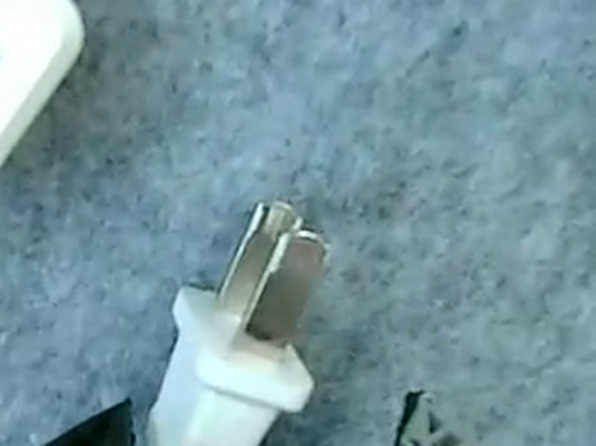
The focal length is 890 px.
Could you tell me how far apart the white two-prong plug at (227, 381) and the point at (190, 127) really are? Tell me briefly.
32 mm

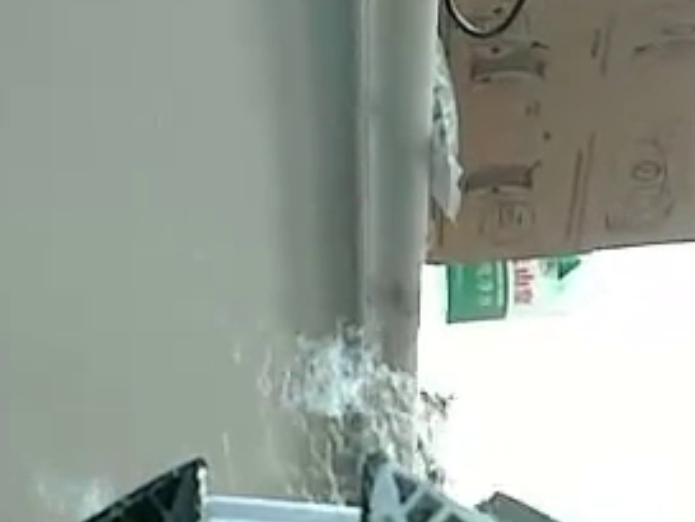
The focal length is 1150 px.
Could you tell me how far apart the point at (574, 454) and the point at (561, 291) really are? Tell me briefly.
272 mm

